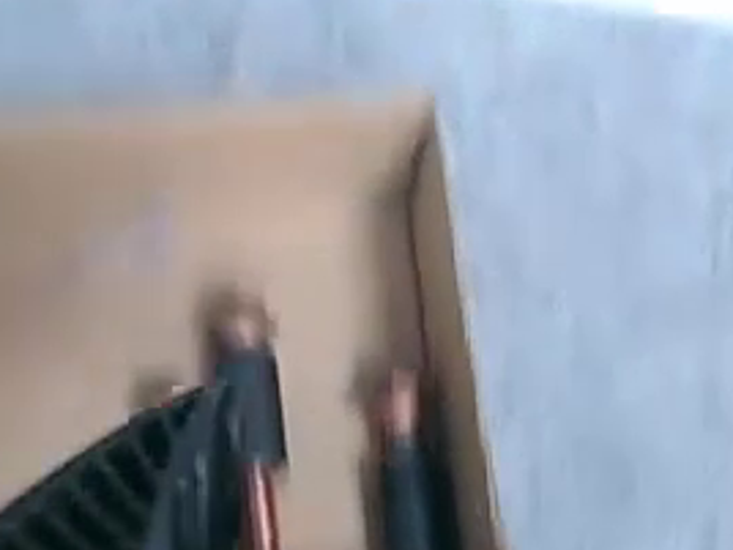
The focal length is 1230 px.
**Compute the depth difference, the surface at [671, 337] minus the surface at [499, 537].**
Approx. 7.7 centimeters

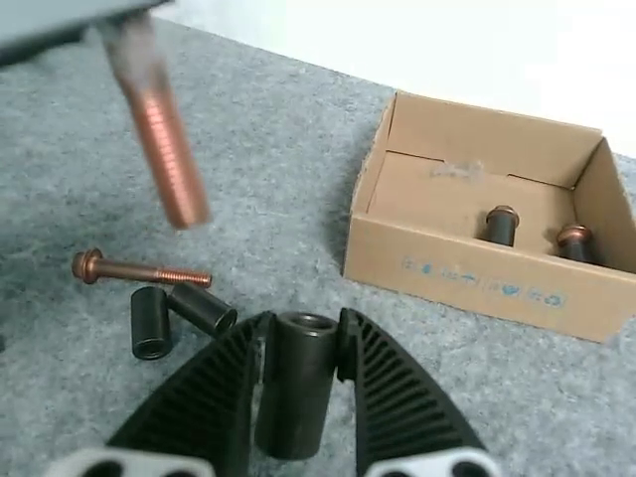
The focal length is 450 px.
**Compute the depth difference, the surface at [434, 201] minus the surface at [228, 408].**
Approx. 24.2 centimeters

